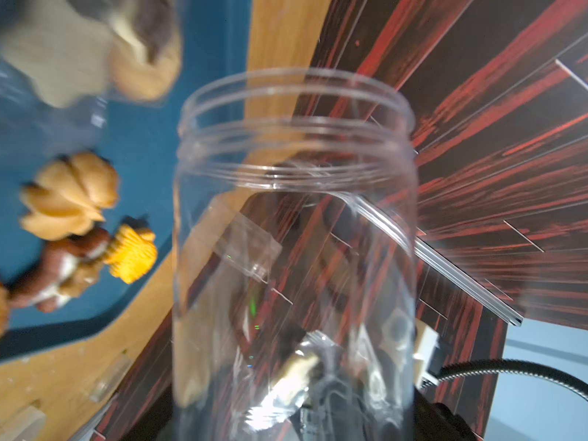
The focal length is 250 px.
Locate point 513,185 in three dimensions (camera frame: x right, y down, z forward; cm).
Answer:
(37.3, -5.6, 43.4)

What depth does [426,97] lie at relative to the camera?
0.393m

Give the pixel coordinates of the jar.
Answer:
[291,248]

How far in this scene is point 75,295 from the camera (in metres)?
0.147

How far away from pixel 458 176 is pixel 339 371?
1.746ft

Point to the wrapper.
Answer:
(245, 248)

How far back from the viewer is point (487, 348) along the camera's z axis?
2.515 ft

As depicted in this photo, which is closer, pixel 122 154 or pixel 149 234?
pixel 122 154

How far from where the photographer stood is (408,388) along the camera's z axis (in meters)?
0.066

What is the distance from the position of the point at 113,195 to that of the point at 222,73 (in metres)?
0.112

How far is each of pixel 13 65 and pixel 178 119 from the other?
0.098 meters

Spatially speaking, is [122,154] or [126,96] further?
[122,154]

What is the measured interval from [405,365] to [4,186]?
146 mm

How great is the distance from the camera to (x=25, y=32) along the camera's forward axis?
0.069 m

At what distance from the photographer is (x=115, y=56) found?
0.096m

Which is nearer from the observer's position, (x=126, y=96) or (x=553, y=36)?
(x=126, y=96)

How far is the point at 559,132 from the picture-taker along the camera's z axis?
0.333 metres

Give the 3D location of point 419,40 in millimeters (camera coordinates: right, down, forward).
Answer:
(165, -223, 335)

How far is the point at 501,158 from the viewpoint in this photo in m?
0.405
